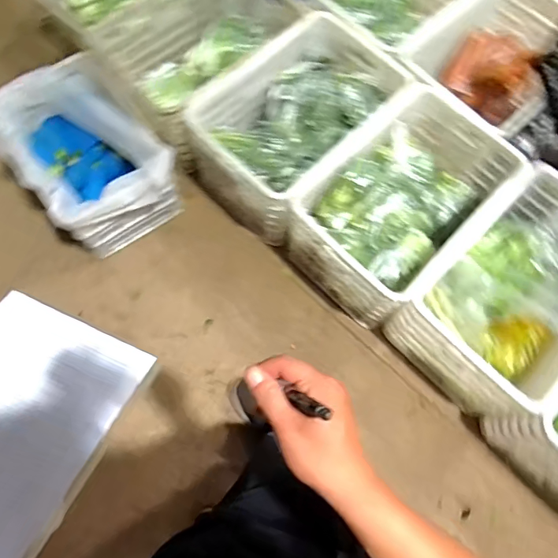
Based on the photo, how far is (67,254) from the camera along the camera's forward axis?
1.45 m

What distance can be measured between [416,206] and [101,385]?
1141mm

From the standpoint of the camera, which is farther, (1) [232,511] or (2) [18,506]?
(1) [232,511]

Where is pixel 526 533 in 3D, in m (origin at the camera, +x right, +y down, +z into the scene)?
(0.670, 0.690, 1.231)

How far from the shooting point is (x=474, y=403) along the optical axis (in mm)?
1267

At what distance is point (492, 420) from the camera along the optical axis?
1.27m

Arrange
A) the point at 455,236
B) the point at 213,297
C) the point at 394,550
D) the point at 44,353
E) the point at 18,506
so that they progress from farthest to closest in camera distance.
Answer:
the point at 213,297 → the point at 455,236 → the point at 44,353 → the point at 18,506 → the point at 394,550

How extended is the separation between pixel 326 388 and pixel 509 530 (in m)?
1.18

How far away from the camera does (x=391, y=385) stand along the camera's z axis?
130.7 cm

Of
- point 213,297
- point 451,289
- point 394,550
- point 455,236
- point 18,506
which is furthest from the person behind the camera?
point 213,297

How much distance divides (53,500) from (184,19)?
1.37 m

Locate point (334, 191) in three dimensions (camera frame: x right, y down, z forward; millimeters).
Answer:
(157, -249, 1282)

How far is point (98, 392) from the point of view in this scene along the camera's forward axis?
20.84 inches

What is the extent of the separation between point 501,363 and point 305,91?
38.64 inches

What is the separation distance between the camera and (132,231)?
1.38 m

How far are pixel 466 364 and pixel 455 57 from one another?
1.09 m

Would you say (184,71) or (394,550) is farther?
(184,71)

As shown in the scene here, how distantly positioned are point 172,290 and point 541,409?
105.8cm

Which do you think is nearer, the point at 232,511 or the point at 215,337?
the point at 232,511

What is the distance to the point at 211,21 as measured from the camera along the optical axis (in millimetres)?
1521

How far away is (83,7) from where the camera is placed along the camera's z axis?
1437 millimetres

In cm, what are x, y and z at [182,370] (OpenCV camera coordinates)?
(-28.7, 27.0, 134.9)

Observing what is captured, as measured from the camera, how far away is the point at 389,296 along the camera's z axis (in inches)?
45.16
